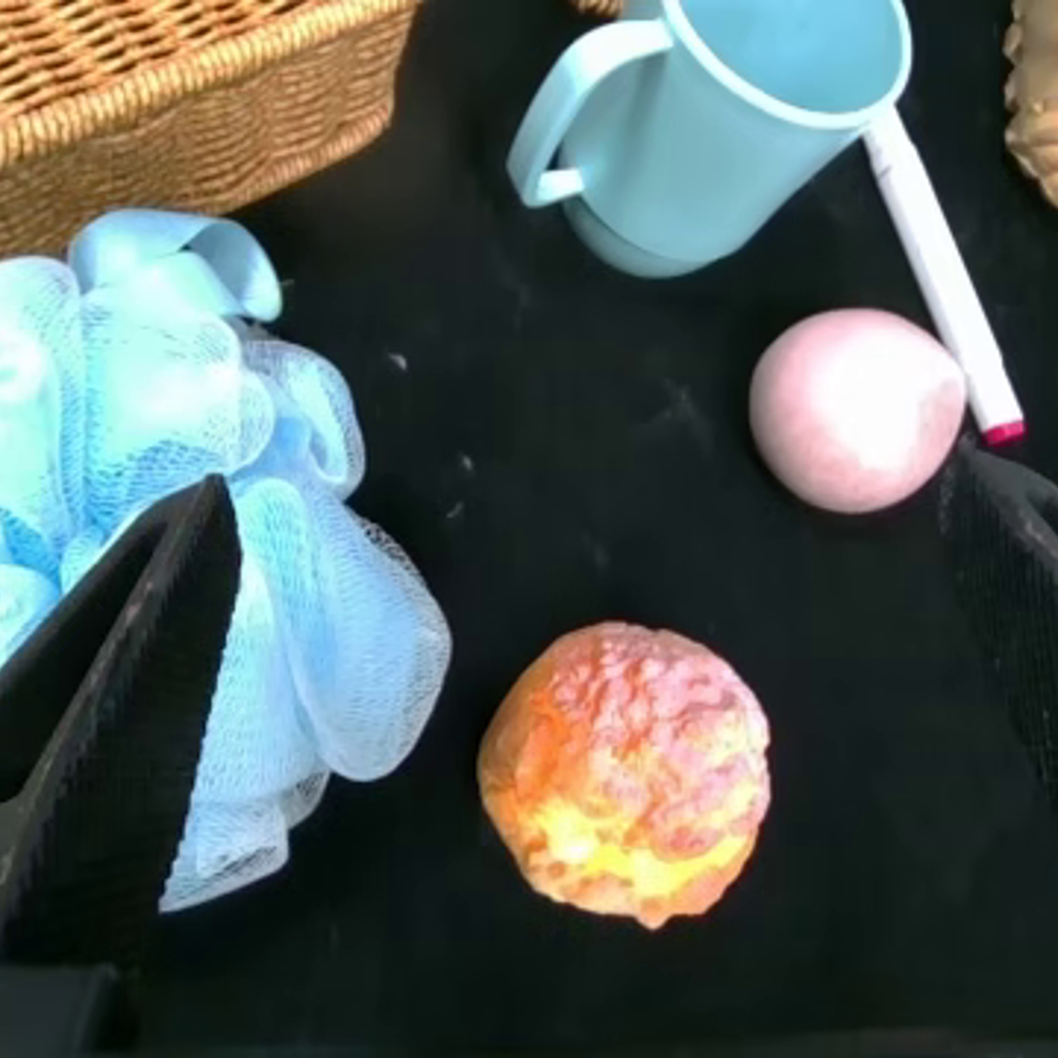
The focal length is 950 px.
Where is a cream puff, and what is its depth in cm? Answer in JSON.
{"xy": [624, 774], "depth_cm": 22.3}
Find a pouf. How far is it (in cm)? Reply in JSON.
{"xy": [1, 559], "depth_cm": 14.8}
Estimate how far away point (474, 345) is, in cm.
29.9
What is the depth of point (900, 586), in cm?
32.4
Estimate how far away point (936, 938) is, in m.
0.289
